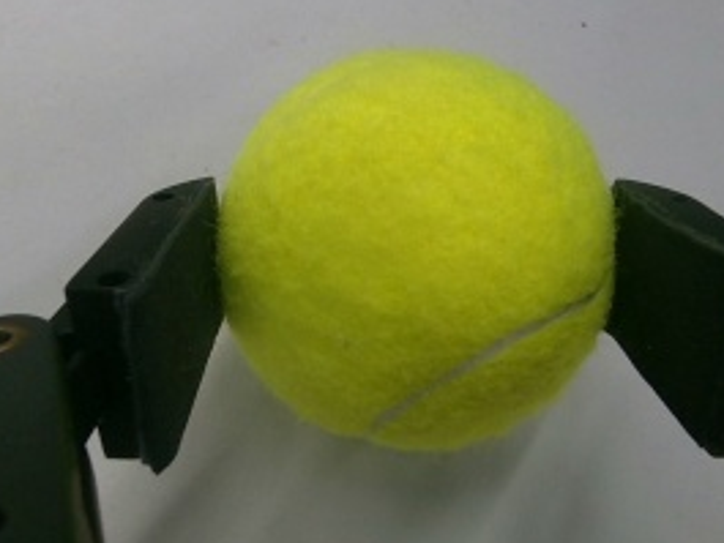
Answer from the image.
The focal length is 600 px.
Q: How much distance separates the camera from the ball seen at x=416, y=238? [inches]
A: 3.1 in
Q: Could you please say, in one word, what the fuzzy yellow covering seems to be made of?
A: Felt
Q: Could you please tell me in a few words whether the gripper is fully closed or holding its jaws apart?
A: Partly open, around an object
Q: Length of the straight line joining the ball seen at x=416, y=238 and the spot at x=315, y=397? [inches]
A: 1.1 in
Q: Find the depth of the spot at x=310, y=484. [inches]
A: 4.6 in
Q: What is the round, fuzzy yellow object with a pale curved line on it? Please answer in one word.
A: Ball
